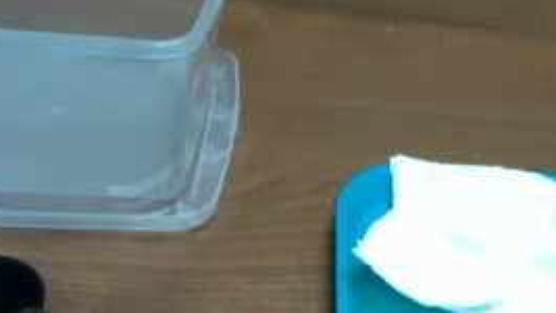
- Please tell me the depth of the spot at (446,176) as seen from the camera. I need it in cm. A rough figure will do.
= 38
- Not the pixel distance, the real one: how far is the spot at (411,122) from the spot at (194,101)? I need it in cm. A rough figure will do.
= 17
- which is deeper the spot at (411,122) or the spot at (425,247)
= spot at (411,122)
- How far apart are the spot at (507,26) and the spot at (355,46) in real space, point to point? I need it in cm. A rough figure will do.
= 16
